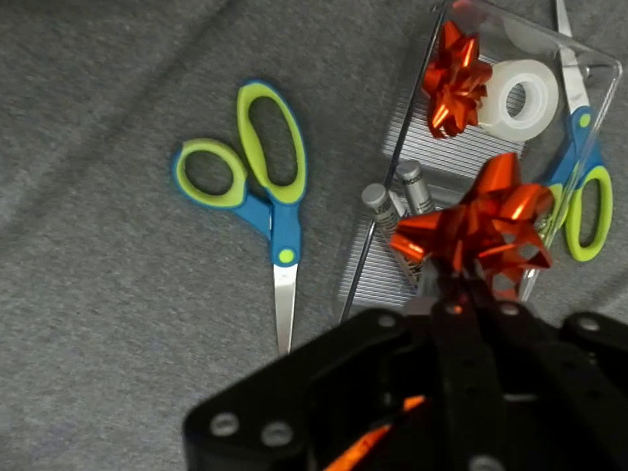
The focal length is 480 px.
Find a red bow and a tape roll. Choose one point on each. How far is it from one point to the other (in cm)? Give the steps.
Red bow: pixel (479, 233), depth ~ 15.8 cm
Tape roll: pixel (525, 72), depth ~ 32.1 cm
Offset across the image ~ 12.8 cm
Depth offset = 32.1 - 15.8 = 16.3 cm
Total distance = sqrt(offset across the image**2 + depth offset**2) = sqrt(12.8**2 + 16.3**2) = 20.7 cm
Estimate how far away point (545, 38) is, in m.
0.337
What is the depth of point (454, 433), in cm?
7.5
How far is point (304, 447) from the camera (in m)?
0.087
